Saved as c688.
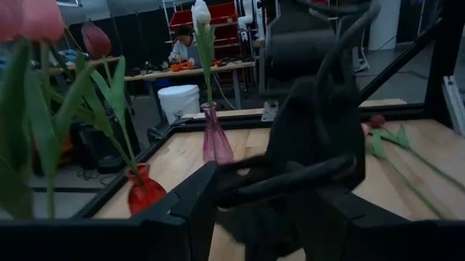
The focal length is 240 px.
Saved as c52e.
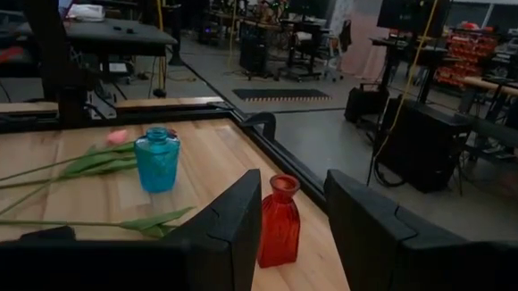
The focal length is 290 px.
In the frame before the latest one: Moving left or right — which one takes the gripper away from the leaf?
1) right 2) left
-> 1)
